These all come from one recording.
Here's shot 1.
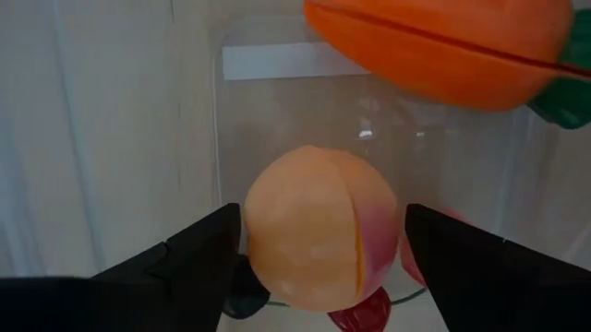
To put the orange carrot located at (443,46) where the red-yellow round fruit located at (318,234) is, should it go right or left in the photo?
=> left
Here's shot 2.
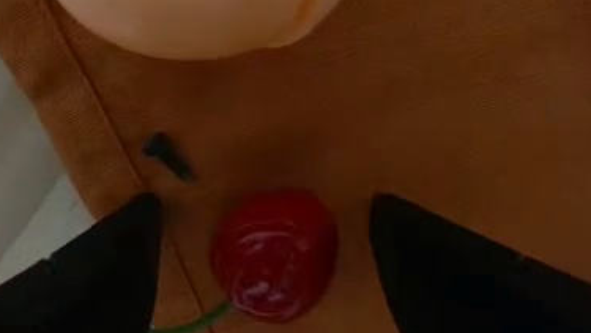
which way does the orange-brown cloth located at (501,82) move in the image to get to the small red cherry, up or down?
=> down
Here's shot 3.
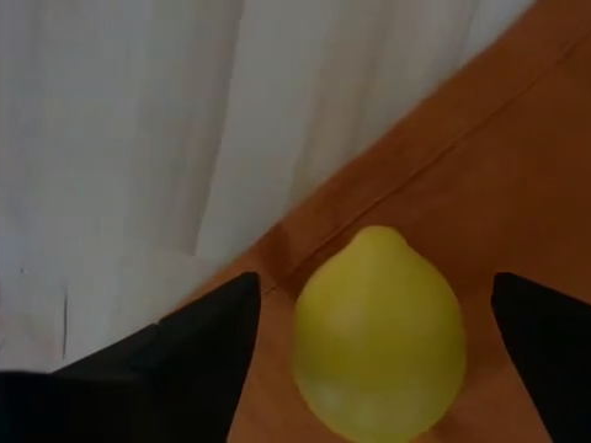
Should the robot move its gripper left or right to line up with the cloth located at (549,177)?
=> right
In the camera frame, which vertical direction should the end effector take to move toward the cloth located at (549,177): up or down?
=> up
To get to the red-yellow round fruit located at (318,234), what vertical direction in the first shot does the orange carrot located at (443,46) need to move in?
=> down
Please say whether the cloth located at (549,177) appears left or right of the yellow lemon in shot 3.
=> right
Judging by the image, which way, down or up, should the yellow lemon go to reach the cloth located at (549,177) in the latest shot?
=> up
